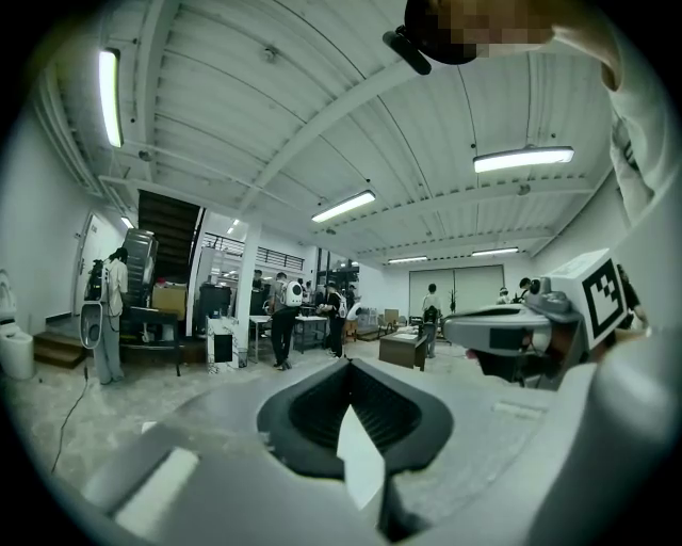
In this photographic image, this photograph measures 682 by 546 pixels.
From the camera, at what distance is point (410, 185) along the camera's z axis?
6.628 feet

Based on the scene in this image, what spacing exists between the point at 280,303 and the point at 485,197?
348.7cm

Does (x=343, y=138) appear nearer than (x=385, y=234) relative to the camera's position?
Yes

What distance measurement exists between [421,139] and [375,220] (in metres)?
1.659

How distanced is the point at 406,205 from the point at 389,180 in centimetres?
64.9

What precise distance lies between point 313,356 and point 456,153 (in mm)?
3999

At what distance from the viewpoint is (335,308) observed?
3238 millimetres

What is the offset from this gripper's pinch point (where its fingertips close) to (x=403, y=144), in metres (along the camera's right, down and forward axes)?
(0.612, -1.463, 1.279)

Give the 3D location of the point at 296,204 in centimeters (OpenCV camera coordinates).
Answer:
(-87.6, -127.7, 267.2)

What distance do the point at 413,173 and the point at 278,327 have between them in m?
2.998

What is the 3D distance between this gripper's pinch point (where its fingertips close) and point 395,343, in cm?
197.9

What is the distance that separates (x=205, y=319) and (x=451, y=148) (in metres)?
4.243

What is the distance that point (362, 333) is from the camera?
491.5 centimetres

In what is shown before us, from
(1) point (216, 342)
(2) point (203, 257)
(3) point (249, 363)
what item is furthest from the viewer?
(2) point (203, 257)

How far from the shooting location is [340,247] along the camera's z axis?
4520mm

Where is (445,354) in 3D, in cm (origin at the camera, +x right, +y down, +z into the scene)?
(238.4, 188.9, 322.6)

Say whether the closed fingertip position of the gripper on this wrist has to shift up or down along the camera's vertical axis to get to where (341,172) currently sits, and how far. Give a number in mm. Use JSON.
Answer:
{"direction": "up", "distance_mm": 1413}

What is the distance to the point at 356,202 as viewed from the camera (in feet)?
6.698

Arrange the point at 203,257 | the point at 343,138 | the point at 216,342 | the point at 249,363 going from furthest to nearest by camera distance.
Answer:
the point at 203,257 → the point at 249,363 → the point at 216,342 → the point at 343,138

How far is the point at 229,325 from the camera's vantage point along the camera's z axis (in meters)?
1.947

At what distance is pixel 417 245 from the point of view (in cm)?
405.5

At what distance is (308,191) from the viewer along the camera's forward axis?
2326 mm

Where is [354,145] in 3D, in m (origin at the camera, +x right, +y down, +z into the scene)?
(0.095, -1.426, 1.477)

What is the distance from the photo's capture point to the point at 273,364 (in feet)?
7.936

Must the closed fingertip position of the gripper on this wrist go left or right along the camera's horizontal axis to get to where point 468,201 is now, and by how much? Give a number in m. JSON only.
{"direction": "right", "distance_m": 1.763}

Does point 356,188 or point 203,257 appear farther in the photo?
point 203,257
